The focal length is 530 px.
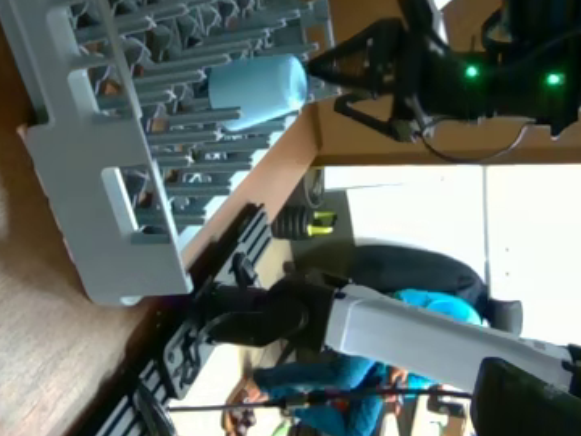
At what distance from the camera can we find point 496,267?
9.066 ft

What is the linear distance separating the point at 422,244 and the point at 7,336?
8.555 ft

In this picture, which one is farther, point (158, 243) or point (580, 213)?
point (580, 213)

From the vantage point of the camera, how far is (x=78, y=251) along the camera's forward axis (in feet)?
1.334

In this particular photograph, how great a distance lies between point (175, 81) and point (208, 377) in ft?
1.723

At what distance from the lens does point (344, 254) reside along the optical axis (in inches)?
104.75

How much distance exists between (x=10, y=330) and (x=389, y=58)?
1.210 ft

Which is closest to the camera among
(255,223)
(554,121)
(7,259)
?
(7,259)

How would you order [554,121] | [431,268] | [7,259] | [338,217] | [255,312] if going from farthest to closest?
[338,217] > [431,268] > [255,312] > [554,121] > [7,259]

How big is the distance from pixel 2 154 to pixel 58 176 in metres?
0.043

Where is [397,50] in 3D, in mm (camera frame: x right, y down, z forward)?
(89, -142, 454)

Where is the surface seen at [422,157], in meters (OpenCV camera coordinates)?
(0.230, -0.108, 0.967)

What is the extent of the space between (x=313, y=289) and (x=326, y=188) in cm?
228.9

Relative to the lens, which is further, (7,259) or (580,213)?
(580,213)

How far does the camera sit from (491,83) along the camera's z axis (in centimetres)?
44.6

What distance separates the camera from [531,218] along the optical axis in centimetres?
262.3

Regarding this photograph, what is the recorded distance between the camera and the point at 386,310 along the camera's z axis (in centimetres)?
49.7

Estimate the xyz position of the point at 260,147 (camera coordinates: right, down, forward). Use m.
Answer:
(-0.035, -0.079, 0.589)

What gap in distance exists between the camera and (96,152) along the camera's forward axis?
355 mm

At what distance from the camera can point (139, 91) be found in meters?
0.439

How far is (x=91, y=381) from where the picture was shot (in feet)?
1.437

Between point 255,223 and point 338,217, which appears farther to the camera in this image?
point 338,217

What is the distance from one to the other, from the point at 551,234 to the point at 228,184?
2480 millimetres
